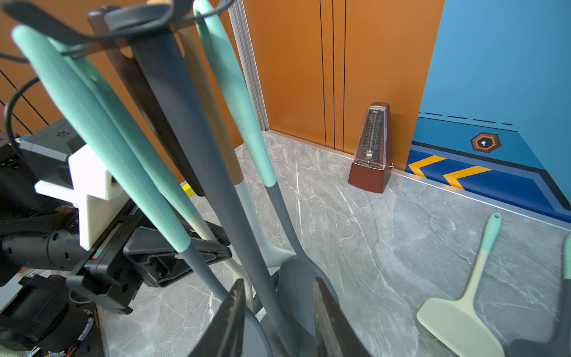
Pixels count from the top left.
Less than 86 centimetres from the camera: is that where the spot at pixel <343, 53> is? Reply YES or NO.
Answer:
YES
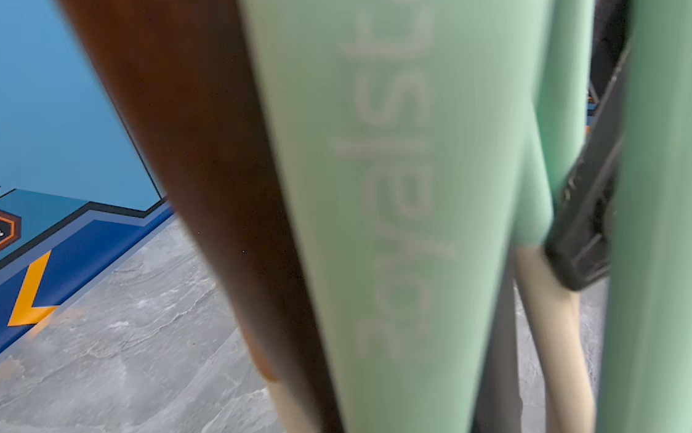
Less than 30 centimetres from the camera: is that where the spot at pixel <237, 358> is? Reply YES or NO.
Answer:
NO
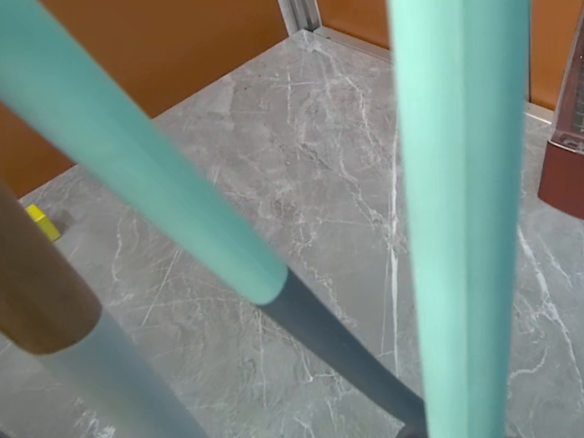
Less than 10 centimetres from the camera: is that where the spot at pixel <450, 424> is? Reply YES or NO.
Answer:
YES
